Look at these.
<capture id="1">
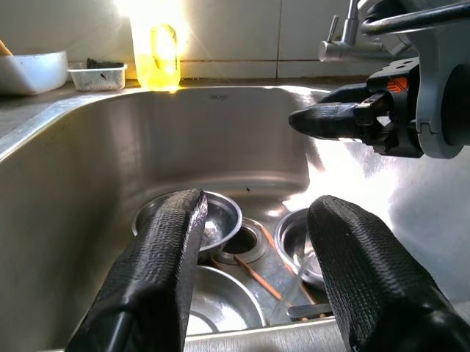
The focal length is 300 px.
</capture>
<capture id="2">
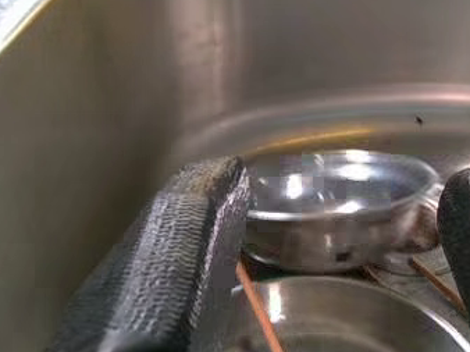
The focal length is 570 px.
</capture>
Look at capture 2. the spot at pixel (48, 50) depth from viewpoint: 0.289m
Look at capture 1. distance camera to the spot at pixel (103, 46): 0.515m
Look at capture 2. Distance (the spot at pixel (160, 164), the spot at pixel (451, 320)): 0.235m
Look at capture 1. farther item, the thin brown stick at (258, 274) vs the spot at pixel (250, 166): the spot at pixel (250, 166)
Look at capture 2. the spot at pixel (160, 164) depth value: 0.442m
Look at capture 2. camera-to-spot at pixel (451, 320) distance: 0.355m
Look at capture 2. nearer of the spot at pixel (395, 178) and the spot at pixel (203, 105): the spot at pixel (395, 178)
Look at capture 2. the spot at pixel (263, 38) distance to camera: 0.479m
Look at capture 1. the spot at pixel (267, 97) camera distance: 0.529m
